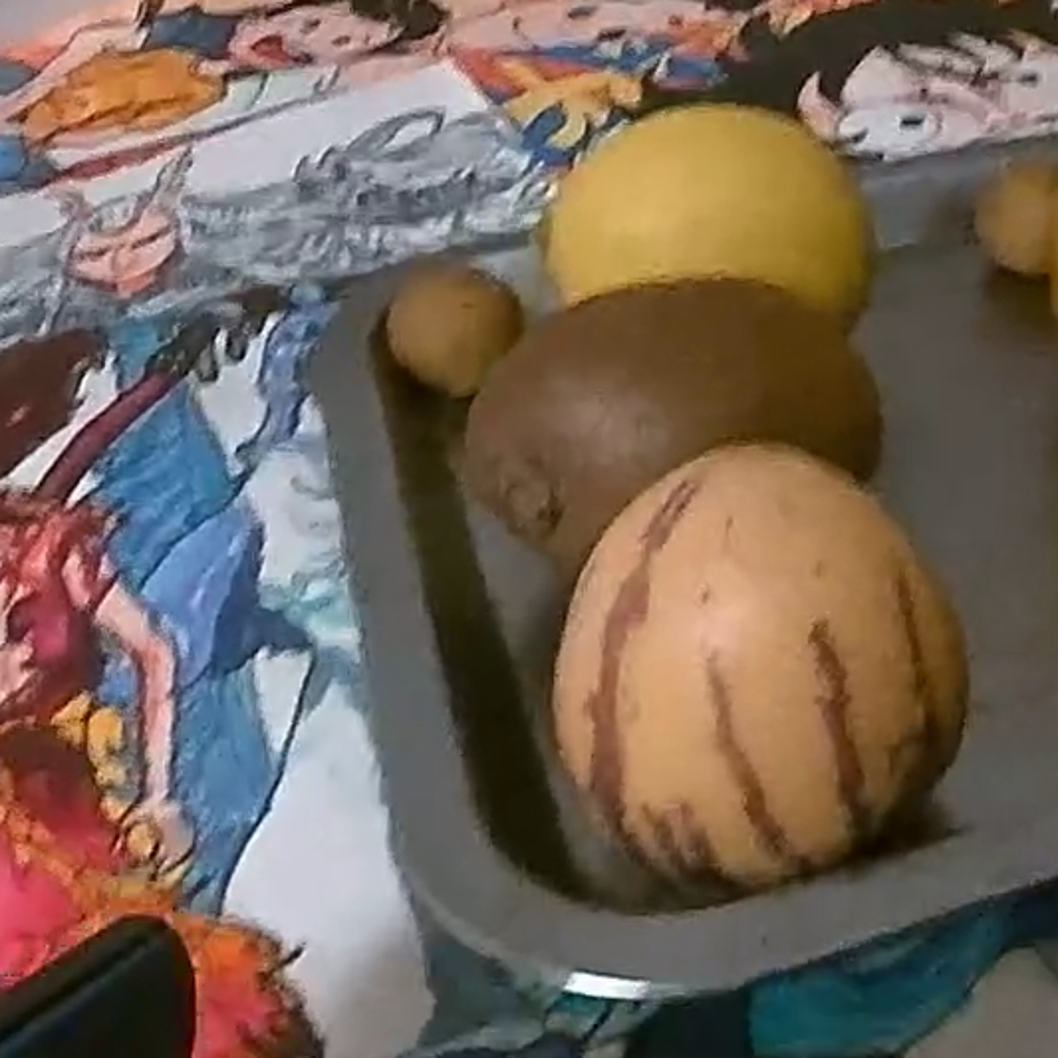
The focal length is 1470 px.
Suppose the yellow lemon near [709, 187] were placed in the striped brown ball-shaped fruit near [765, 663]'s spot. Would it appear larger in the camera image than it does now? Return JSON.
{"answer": "yes"}
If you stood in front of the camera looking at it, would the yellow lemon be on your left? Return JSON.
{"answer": "yes"}
